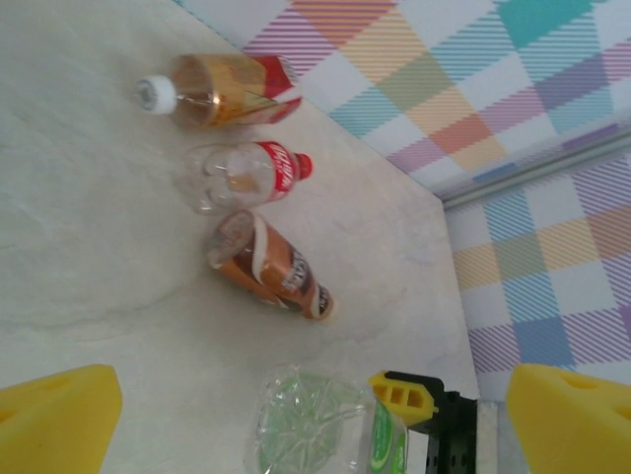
Prompt: i need the depth for the point at (84,360)
Answer in a sentence.
Response: From where the picture was taken, the point at (84,360) is about 9.8 inches away.

Prompt: When you look at this photo, can you tell me which of the two, the green-labelled soda bottle at pixel (325,430) or the point at (441,66), is positioned farther away from the camera that took it? Answer in a sentence.
Response: Of the green-labelled soda bottle at pixel (325,430) and the point at (441,66), the camera is farther from the point at (441,66).

Prompt: distance from the green-labelled soda bottle at pixel (325,430) to the point at (245,192)? Answer in a sentence.
Response: The green-labelled soda bottle at pixel (325,430) and the point at (245,192) sit about 8.4 inches from each other.

Prompt: Farther one, the point at (346,187) or the point at (586,457)? Answer in a sentence.
Response: Comparing the point at (346,187) with the point at (586,457), the object at greater depth is the point at (346,187).

